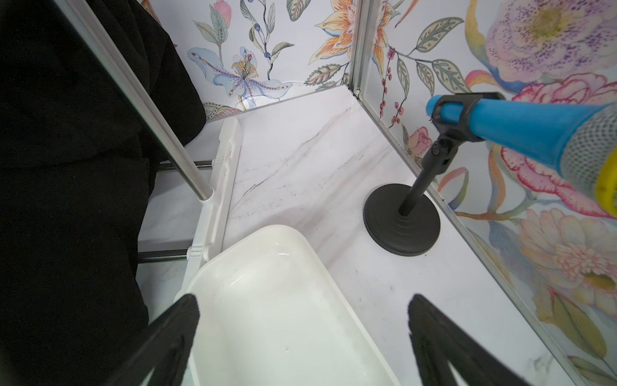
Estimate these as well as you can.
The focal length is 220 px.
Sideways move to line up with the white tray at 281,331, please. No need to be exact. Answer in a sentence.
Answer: The horizontal offset in the image from the tool tip to the white tray at 281,331 is 1 inch left.
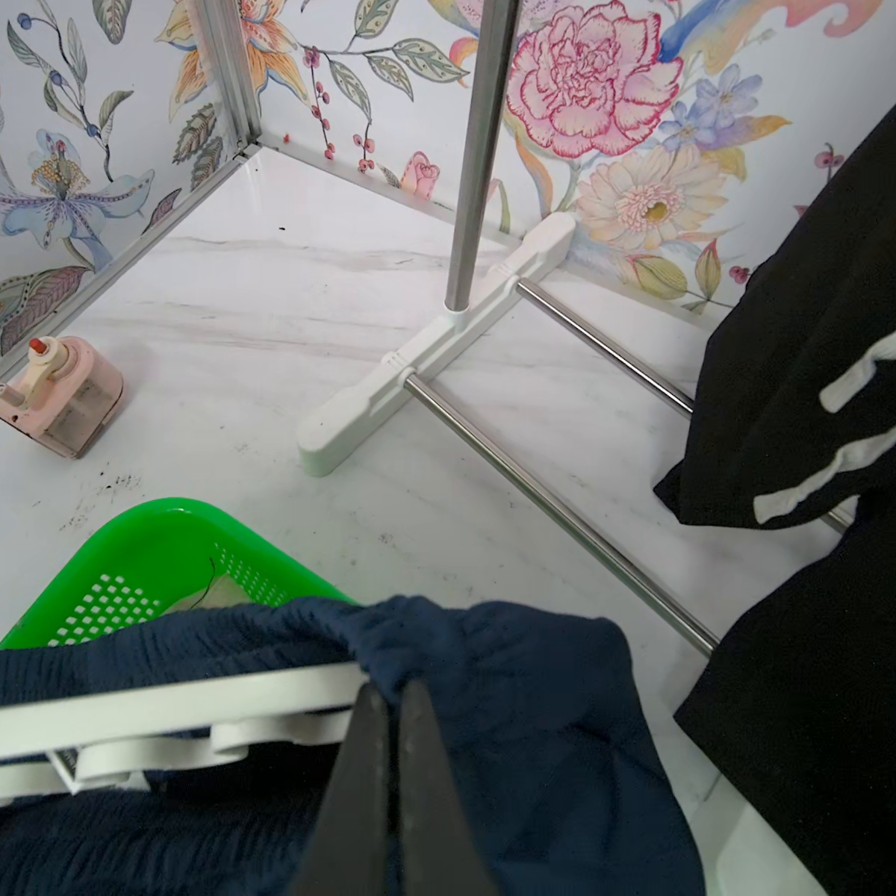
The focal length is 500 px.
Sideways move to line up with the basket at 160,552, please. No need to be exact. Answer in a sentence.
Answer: The horizontal offset in the image from the tool tip to the basket at 160,552 is 6 inches left.
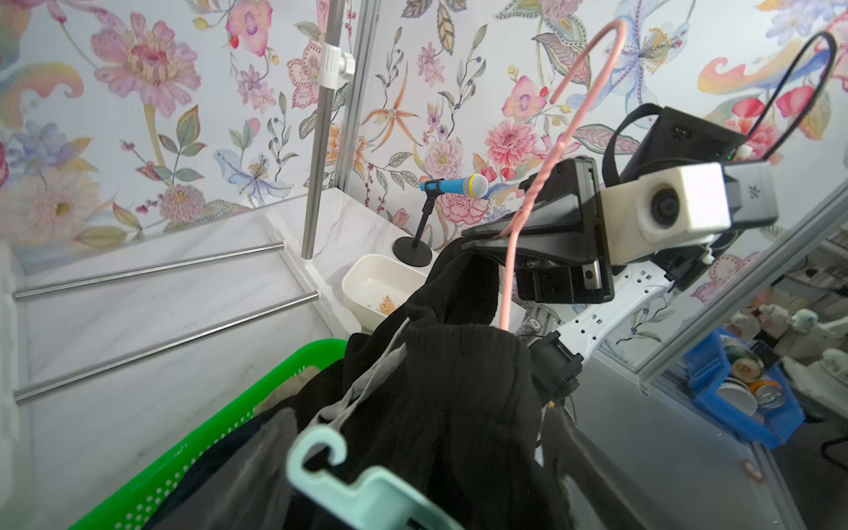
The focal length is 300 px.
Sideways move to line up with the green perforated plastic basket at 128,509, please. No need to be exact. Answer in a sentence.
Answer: The horizontal offset in the image from the tool tip to the green perforated plastic basket at 128,509 is 10 inches left.
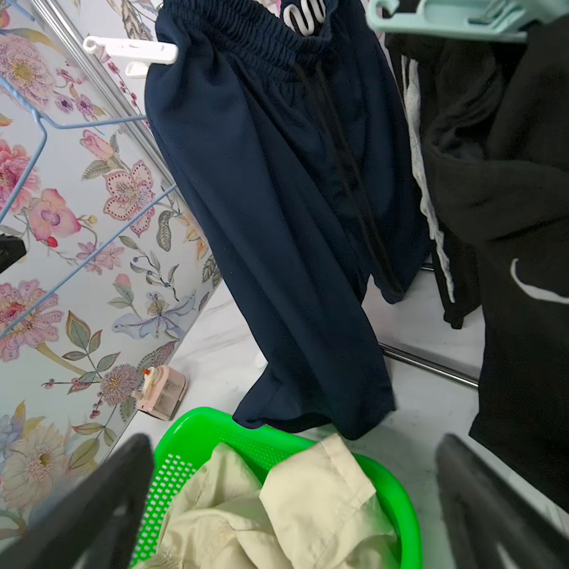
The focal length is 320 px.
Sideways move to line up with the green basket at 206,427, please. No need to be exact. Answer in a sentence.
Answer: The horizontal offset in the image from the tool tip to the green basket at 206,427 is 5 inches left.
